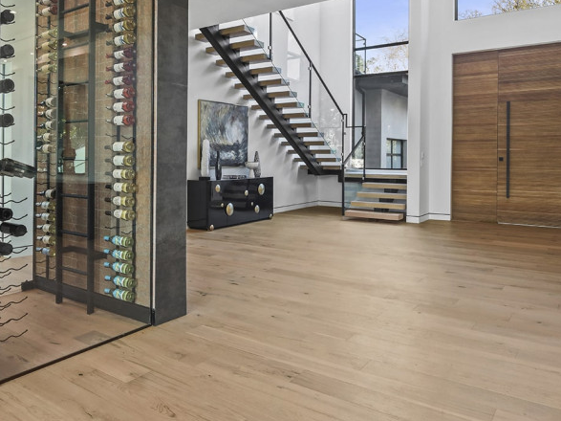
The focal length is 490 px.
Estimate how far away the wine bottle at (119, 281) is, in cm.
319.9
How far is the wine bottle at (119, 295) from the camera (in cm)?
320.7
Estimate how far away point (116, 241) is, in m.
3.18
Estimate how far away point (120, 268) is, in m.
3.19
